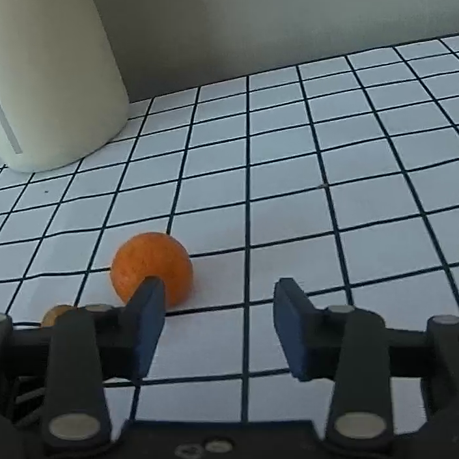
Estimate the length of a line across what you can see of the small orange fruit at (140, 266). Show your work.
True size ~ 3.9 cm
Endpoints: (112, 263), (192, 274)
Size in the image = sqrt((192 - 112)**2 + (274 - 263)**2) = 81 px
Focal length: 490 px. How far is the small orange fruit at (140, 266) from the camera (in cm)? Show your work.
Distance from the camera = focal length * true size / size in the image = 490 * 3.9 / 81 = 23.6 cm
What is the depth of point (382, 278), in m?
0.212
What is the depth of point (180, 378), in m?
0.194
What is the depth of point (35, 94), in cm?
35.9
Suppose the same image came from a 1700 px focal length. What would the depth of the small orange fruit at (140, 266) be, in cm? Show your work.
Distance from the camera = focal length * true size / size in the image = 1700 * 3.9 / 81 = 81.9 cm
